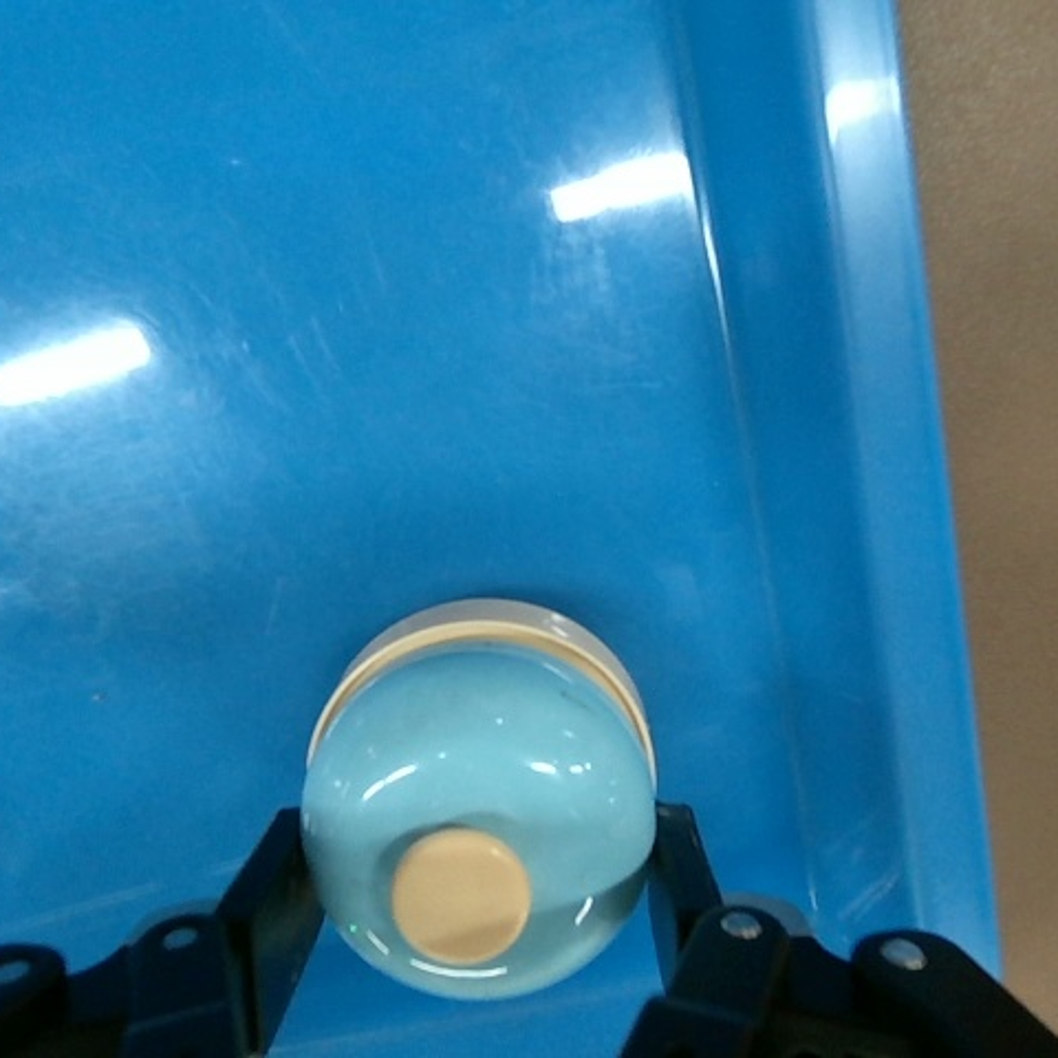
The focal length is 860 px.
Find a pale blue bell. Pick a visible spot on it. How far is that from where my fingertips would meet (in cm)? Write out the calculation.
Where the fingertips would meet: pixel (482, 843), depth ≈ 16.4 cm
Pale blue bell: pixel (479, 818), depth ≈ 12.3 cm
Ahead = object depth − fingertip depth = 12.3 − 16.4 = -4.1 cm
Right of the fingertips ≈ 0.2 cm
Down from the fingertips ≈ -1.8 cm
Distance = √(ahead² + right² + down²) = √((-4.1)² + 0.2² + (-1.8)²) = 4.5 cm
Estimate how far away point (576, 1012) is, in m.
0.181
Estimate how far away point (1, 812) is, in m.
0.171
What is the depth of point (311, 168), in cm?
14.8
